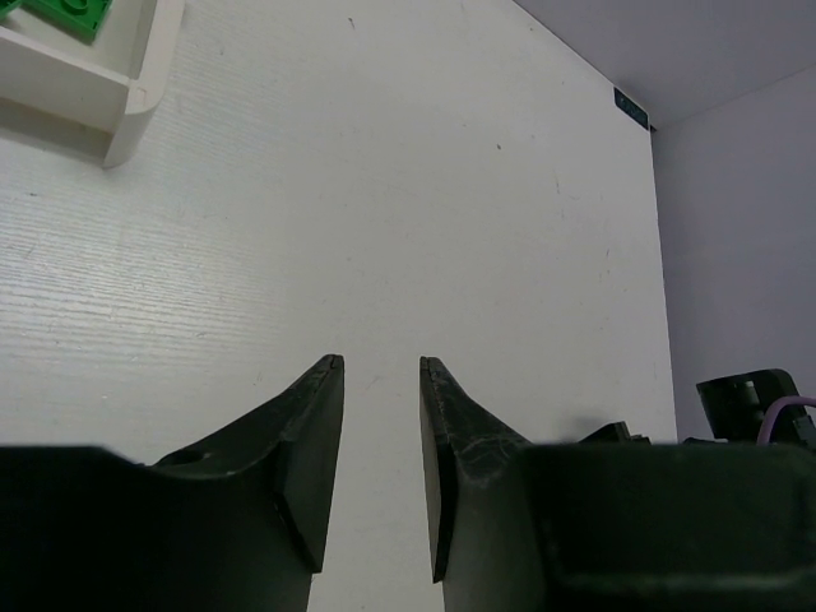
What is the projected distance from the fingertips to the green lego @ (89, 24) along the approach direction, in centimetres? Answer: Approximately 24.3 cm
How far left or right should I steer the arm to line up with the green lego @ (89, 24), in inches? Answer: 7.3 in left
